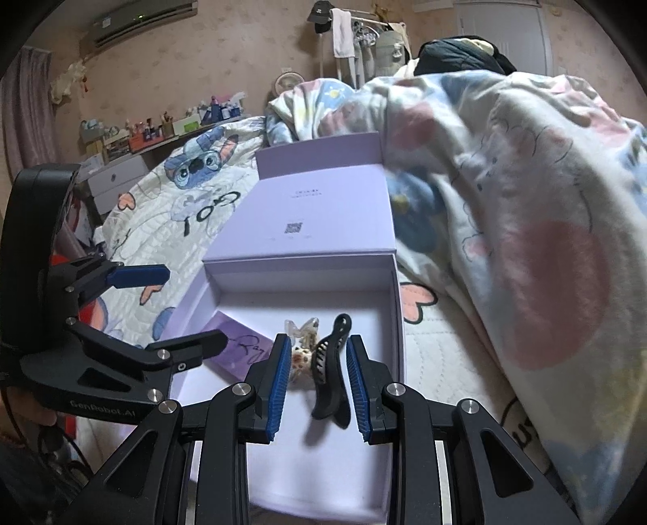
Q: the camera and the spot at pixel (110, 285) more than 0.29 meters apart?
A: no
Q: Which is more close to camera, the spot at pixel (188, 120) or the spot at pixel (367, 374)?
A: the spot at pixel (367, 374)
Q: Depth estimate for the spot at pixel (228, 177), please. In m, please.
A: 0.621 meters
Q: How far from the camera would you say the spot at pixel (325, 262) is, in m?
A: 0.251 meters
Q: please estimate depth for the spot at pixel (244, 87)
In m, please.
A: 1.370 meters
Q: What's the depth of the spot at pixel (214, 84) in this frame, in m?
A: 1.272 meters
